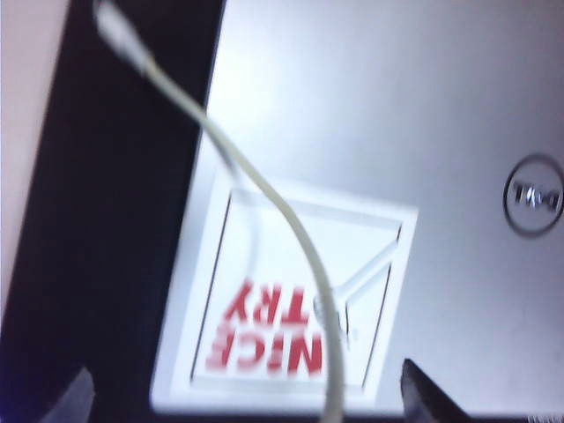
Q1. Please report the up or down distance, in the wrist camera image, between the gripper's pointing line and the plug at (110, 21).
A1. 2.5 inches up

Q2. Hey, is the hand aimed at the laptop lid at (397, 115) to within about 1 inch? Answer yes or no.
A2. no

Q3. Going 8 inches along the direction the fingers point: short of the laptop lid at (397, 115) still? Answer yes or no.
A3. no

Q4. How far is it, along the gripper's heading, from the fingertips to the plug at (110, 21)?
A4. approximately 4.2 inches

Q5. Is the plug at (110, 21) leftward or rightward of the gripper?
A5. left

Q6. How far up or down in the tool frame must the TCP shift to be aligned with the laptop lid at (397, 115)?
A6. 1.0 inches up

